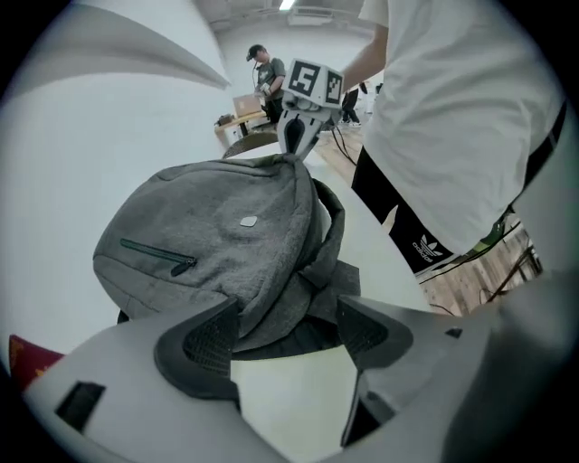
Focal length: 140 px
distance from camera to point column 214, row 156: 118.4 centimeters.
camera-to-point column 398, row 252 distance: 15.0 centimeters.
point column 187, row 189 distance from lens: 19.7 centimeters.
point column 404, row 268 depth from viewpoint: 13.7 centimeters.
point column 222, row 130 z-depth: 146.2 centimeters.
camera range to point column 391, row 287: 12.9 centimeters.
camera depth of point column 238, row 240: 15.7 centimeters.
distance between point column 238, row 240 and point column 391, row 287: 18.7 centimeters.
